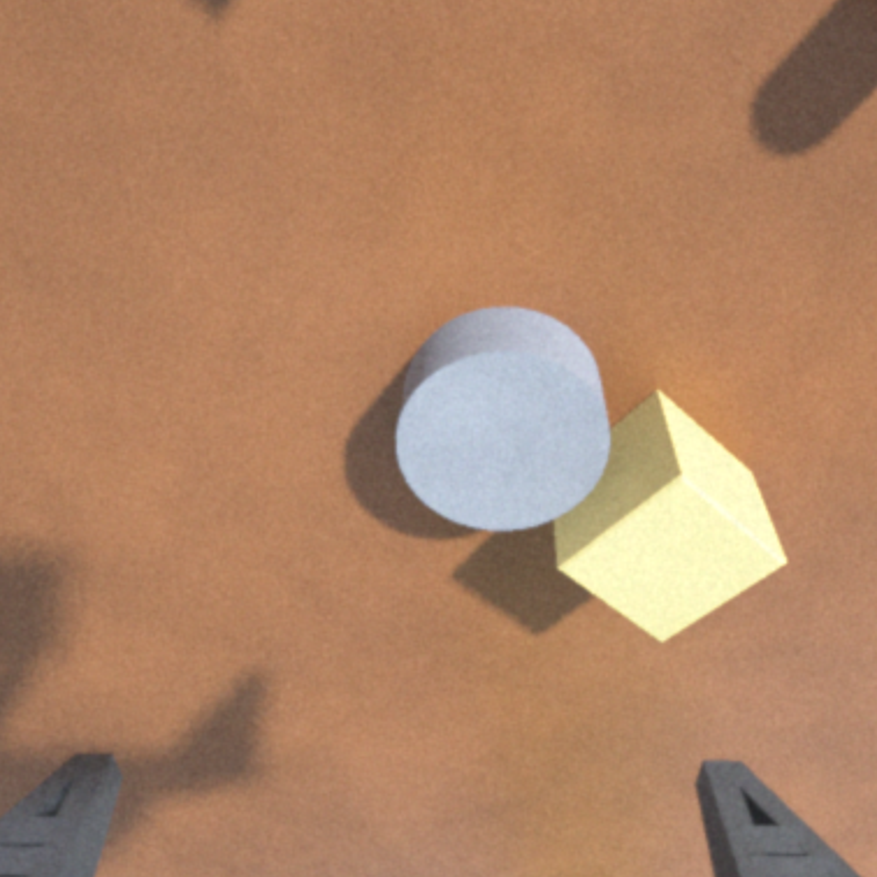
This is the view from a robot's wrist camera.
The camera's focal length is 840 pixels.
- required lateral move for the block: Right
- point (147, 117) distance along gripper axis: 13.2 cm
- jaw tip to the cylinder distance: 10.9 cm
